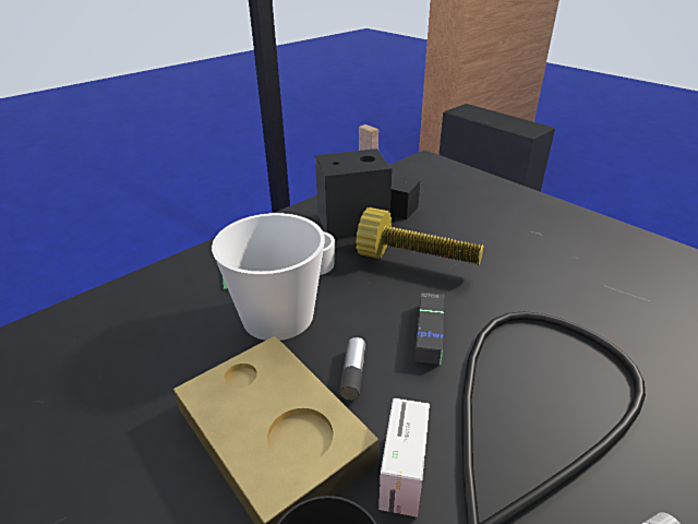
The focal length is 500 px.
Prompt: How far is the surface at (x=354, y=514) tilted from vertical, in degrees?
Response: 1°

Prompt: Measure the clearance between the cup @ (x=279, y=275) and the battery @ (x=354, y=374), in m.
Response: 0.041 meters

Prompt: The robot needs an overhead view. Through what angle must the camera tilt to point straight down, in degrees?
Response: 55°

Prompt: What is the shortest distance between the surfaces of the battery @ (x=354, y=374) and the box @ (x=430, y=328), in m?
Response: 0.039 meters

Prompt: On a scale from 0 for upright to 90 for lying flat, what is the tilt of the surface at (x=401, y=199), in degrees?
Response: 1°

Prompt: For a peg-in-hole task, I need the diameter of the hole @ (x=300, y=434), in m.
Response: 0.041 meters

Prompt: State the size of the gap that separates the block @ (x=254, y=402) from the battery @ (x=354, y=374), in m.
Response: 0.012 meters

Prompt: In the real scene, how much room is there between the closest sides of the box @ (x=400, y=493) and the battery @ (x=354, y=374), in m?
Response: 0.035 meters

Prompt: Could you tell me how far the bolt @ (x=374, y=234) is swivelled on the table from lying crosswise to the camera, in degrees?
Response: 23°

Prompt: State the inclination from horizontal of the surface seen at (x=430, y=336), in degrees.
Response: 0°

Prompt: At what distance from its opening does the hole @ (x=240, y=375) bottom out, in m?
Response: 0.004 meters

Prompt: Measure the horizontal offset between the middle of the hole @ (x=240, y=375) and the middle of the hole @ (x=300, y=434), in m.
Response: 0.067 meters

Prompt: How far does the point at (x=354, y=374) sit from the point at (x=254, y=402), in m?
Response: 0.074 meters

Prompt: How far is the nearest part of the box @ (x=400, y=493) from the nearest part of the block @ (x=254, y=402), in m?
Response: 0.005 meters

